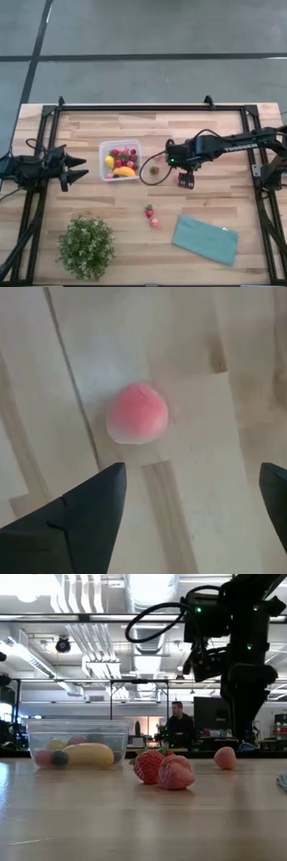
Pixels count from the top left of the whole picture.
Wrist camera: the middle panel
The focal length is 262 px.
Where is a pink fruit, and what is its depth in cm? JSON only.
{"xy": [137, 413], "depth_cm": 14.4}
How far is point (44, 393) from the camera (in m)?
0.14
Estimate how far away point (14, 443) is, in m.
0.15
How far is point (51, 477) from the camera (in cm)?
15.7
